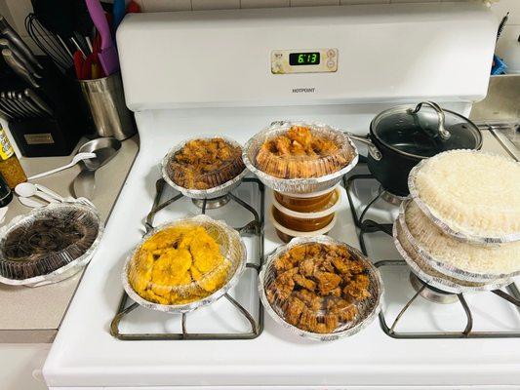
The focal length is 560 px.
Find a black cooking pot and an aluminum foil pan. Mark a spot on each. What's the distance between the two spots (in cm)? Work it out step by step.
Black cooking pot: at (414, 140), depth ≈ 116.0 cm
Aluminum foil pan: at (225, 242), depth ≈ 103.5 cm
Difference in the image plane ≈ 42.9 cm
Depth difference = 116.0 - 103.5 = 12.5 cm
Total distance = √(difference in the image plane² + depth difference²) = √(42.9² + 12.5²) = 44.7 cm
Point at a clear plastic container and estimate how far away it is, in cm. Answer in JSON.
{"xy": [320, 288], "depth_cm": 95.0}
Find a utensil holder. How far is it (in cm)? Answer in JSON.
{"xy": [108, 106], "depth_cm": 133.9}
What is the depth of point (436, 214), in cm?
89.4
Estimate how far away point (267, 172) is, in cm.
106.3
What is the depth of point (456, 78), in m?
1.20
